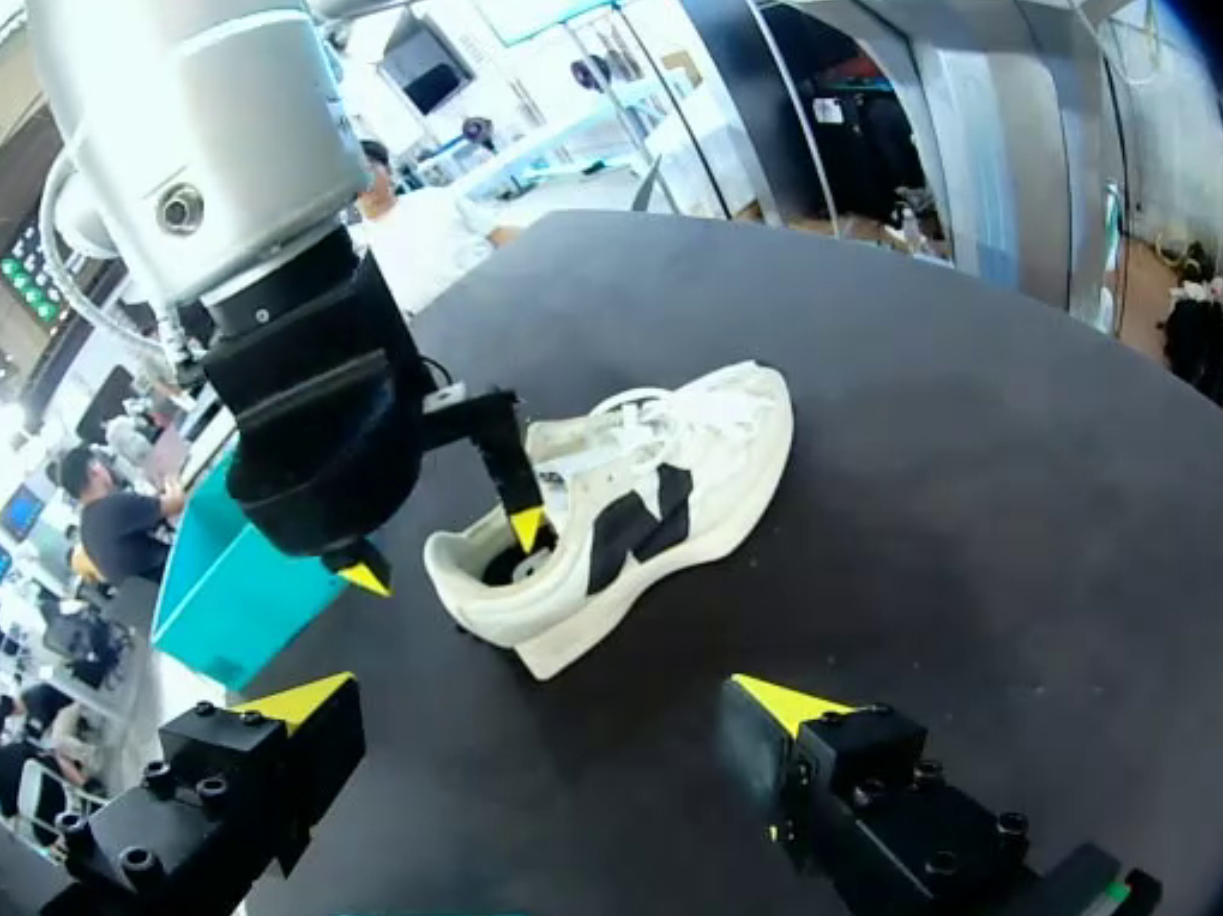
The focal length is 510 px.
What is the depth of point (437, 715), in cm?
37.4
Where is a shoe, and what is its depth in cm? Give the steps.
Pixel: (658, 480)
Edge pixels: (564, 420), (670, 573)
Size in pixels = √((670 − 564)² + (573 − 420)²) = 186 px
Real size ≈ 12.4 cm
Depth = focal length × real size / size in pixels = 510 × 12.4 / 186 = 34.0 cm
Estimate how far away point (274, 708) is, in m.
0.083
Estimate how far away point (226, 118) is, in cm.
9.1
